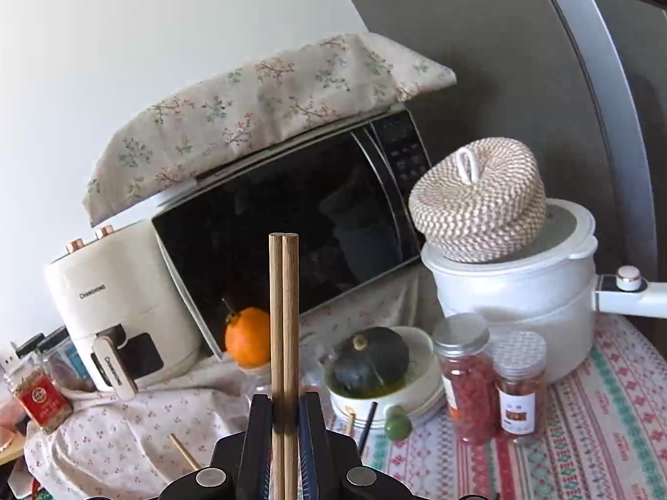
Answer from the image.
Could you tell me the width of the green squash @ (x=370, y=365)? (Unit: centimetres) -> It measures about 9.8cm.
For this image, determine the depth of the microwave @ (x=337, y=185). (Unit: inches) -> The depth is 21.5in.
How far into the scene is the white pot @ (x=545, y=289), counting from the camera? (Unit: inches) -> About 12.2in from the camera.
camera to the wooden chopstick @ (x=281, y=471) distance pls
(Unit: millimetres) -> Somewhere near 123mm.
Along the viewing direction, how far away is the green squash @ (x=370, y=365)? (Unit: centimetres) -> 43.7cm.
